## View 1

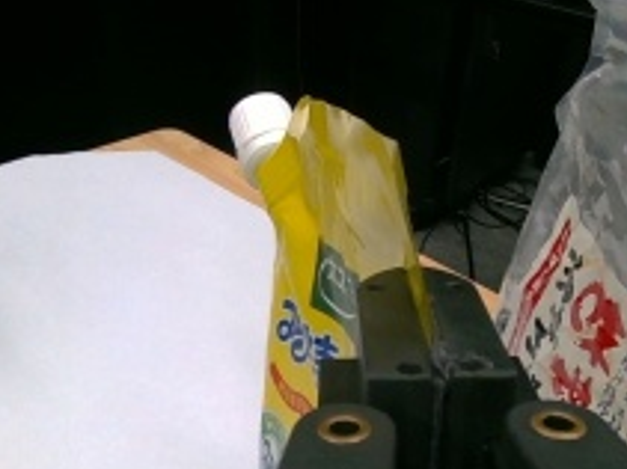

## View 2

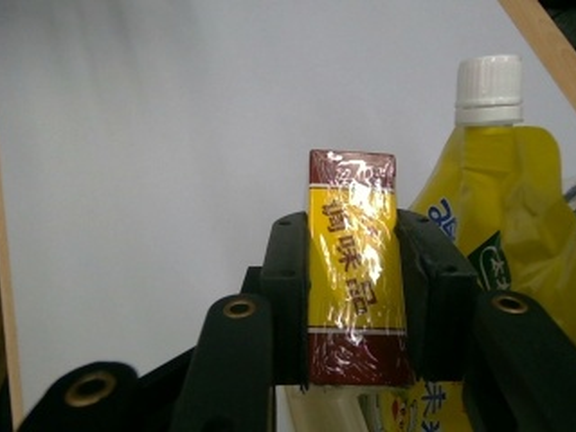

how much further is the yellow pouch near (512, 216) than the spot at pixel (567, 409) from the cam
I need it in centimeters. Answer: about 6.5 cm
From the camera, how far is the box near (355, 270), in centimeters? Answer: about 9.9 cm
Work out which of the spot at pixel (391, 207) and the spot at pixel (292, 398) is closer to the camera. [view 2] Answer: the spot at pixel (391, 207)
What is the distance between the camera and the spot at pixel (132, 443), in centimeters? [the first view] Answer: about 38.8 cm
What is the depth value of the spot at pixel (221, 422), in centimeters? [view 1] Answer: about 40.3 cm
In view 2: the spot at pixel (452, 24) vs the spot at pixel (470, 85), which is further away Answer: the spot at pixel (452, 24)
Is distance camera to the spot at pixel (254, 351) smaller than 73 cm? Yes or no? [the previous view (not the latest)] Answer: yes
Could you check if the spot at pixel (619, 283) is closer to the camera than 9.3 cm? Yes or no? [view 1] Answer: no
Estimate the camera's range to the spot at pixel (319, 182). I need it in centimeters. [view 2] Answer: about 11.5 cm
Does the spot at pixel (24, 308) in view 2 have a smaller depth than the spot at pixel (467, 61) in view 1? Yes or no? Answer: yes
